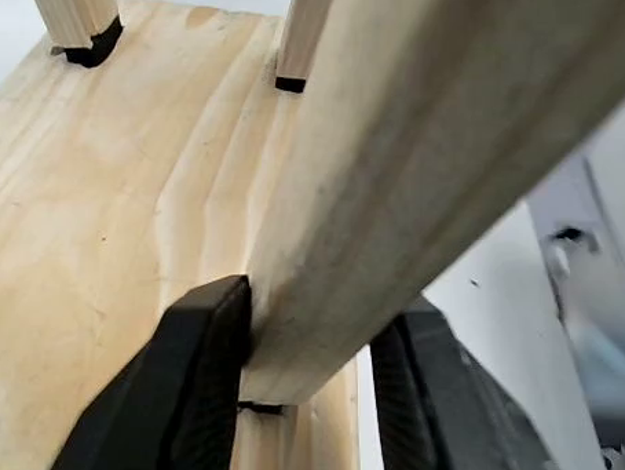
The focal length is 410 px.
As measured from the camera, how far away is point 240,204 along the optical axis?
0.510ft

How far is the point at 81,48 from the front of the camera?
0.615 feet

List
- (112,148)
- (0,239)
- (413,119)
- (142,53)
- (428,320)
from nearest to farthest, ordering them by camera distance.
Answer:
(413,119) < (428,320) < (0,239) < (112,148) < (142,53)

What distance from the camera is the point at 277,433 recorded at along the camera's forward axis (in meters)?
0.11

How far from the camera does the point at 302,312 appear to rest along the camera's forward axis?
0.07 metres

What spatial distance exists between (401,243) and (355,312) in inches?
0.68

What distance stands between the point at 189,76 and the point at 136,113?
36 mm

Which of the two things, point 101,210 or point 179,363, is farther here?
point 101,210

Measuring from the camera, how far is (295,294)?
6.6 centimetres

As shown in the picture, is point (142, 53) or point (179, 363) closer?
point (179, 363)

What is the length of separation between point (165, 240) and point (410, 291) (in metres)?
0.10

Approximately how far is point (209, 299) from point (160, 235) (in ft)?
0.25

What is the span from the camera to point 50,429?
4.03 inches

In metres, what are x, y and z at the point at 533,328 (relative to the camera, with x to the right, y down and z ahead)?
(0.094, 0.040, 0.180)

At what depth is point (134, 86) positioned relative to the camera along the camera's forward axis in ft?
0.63

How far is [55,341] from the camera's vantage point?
116 mm

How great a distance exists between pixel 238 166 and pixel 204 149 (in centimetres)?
1.7

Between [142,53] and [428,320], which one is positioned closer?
[428,320]

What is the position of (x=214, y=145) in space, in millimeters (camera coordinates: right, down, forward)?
(-41, -37, 173)

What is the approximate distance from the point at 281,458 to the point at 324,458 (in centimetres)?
1.4

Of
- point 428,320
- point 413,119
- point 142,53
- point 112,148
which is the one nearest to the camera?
point 413,119

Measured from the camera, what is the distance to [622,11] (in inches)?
1.42

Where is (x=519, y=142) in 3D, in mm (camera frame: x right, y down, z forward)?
(22, -10, 45)
